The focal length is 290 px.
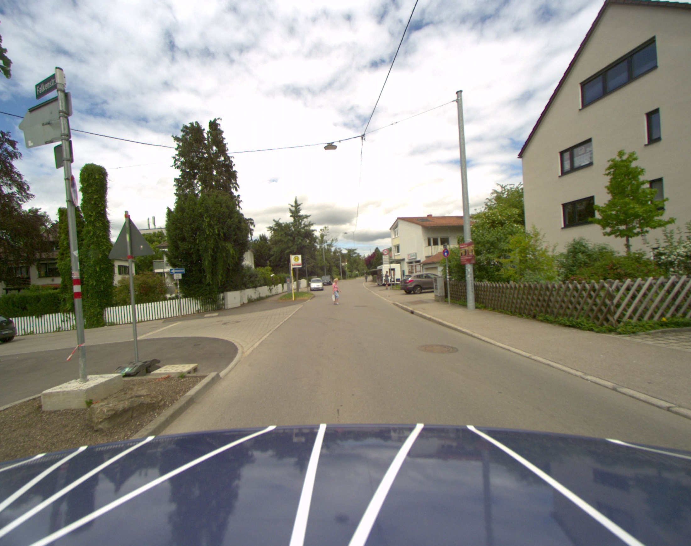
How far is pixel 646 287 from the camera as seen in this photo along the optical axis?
259 inches

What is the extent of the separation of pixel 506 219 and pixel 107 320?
101ft

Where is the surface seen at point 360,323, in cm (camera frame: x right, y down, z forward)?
(53, 197, 1121)

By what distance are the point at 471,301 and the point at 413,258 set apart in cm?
2970

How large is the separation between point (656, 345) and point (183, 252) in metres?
18.6

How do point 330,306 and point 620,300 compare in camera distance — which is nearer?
point 620,300

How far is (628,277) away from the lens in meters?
7.22

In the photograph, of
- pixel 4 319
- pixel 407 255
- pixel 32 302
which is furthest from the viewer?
pixel 407 255

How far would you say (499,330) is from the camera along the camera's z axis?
27.6 ft

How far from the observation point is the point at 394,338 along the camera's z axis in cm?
836

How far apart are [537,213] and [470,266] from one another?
30.5 ft

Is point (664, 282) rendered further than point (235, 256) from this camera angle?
No

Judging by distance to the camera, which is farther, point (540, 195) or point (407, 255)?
point (407, 255)

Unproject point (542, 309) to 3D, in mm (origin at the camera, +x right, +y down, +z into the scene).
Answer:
(5544, 1052, 8599)

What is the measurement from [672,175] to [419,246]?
27.4 m

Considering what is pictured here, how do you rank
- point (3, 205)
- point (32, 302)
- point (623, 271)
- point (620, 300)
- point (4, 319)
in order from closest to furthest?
point (620, 300), point (623, 271), point (4, 319), point (32, 302), point (3, 205)

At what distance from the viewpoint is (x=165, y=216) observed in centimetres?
1717

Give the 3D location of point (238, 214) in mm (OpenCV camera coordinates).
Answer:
(-7323, -3972, 19081)

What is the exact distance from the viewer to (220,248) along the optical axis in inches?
681

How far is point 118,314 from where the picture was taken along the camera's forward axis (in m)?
15.3

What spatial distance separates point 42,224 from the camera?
25250 mm

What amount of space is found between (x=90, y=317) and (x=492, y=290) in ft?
65.4

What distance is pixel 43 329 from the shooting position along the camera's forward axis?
1444cm
